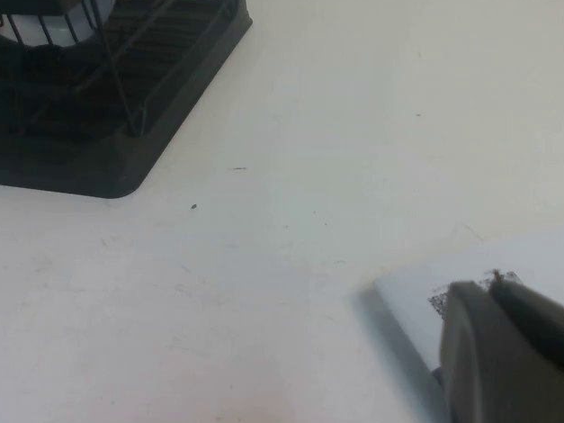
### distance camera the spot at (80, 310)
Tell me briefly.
The depth of the spot at (80, 310) is 283 millimeters.

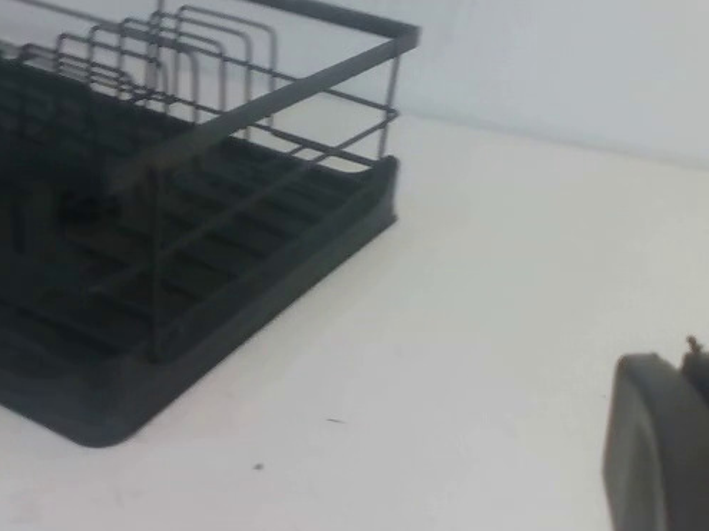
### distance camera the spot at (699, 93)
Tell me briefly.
The depth of the spot at (699, 93) is 688 millimeters.

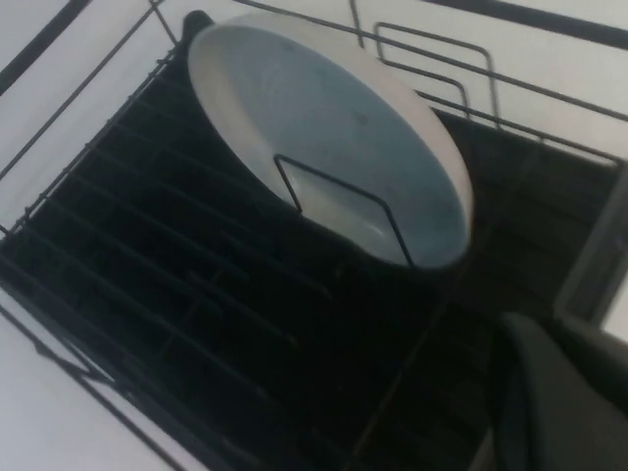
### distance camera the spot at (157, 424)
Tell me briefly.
The depth of the spot at (157, 424) is 407 millimeters.

